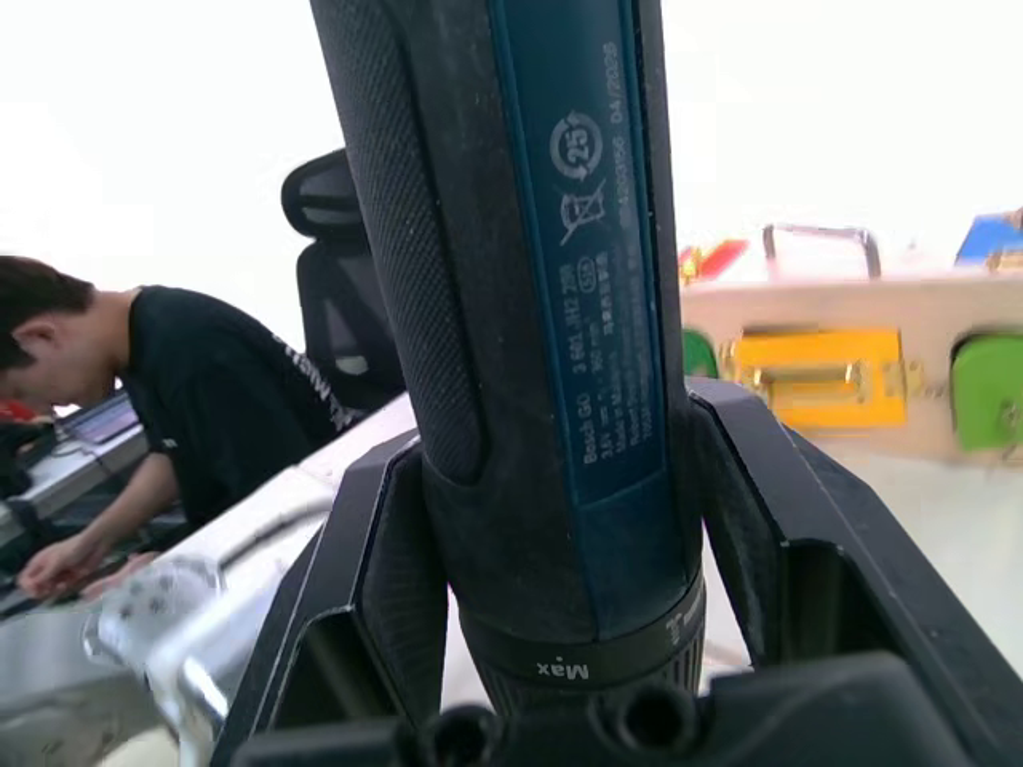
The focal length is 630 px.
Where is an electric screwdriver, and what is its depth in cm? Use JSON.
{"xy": [505, 120], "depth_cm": 5.8}
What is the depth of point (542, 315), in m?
0.063
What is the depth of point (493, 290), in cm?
6.3
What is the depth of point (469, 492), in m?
0.074
